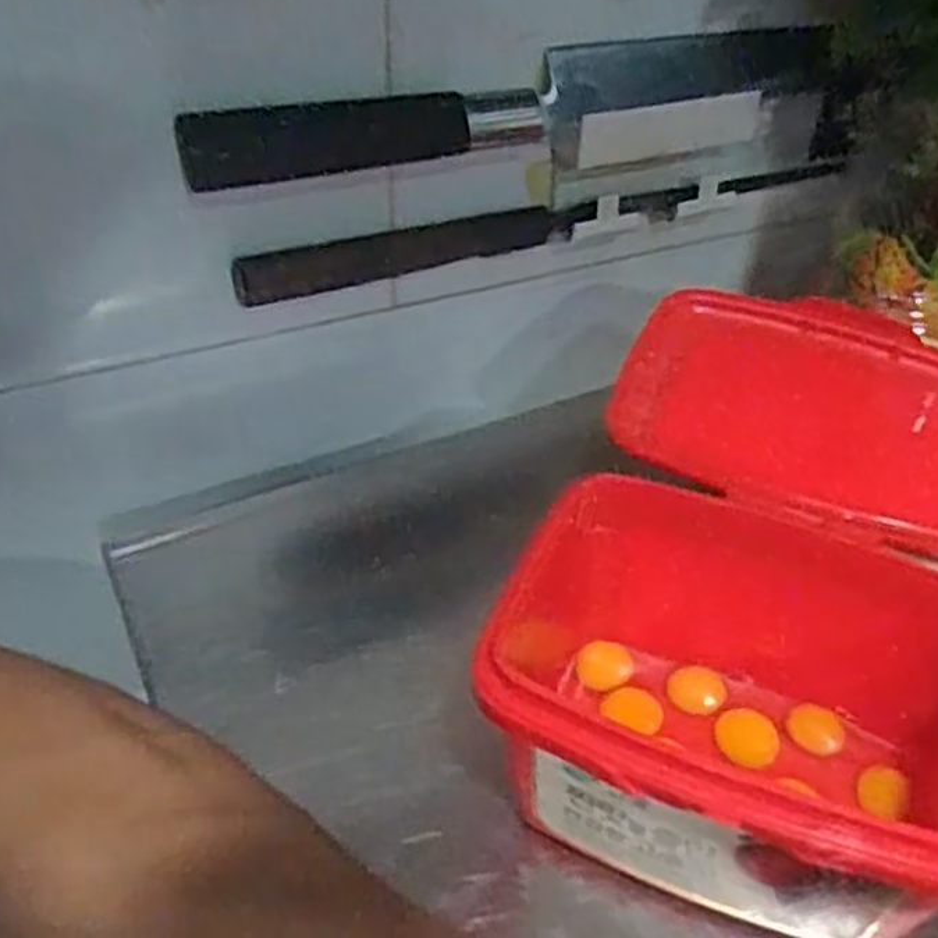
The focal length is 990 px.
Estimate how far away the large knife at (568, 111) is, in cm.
42.4
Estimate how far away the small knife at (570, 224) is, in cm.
47.0
